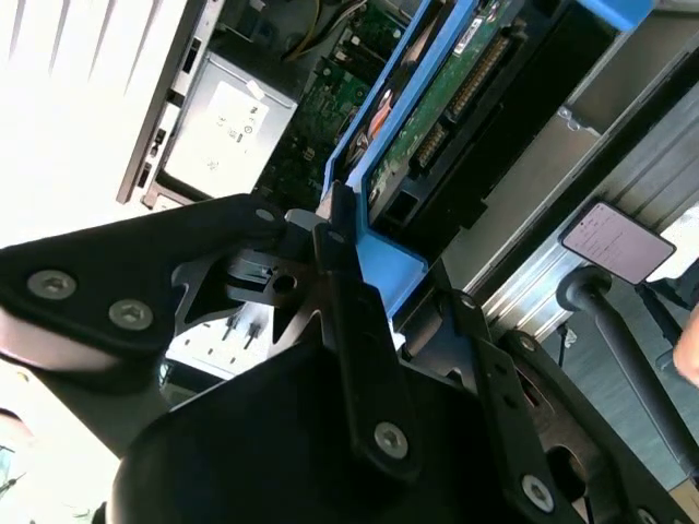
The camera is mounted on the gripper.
How far away does the spot at (119,325) sit from the point where this was shot (cm)? Reply in plain English. Answer: About 6.6 centimetres.
How far away does the spot at (662,472) sit from the point where this was shot (cm)? Reply in plain English. Answer: About 237.3 centimetres.
How far away does the spot at (154,370) sit from the point where this was shot (cm)? Reply in plain English. Answer: About 6.8 centimetres.
How far away does the spot at (162,227) sit from the point where this was shot (cm)? Reply in plain English. Answer: About 8.8 centimetres.
How far away does the spot at (223,435) sit from the point where this was shot (cm)? Reply in plain English. Answer: About 6.0 centimetres.
How far away does the spot at (671,474) sit from the point where this was shot (cm)? Reply in plain English. Answer: About 238.7 centimetres.
How far does the spot at (477,182) lie from the point of view of this shot (cm)? Reply in plain English. Answer: Around 12.1 centimetres.
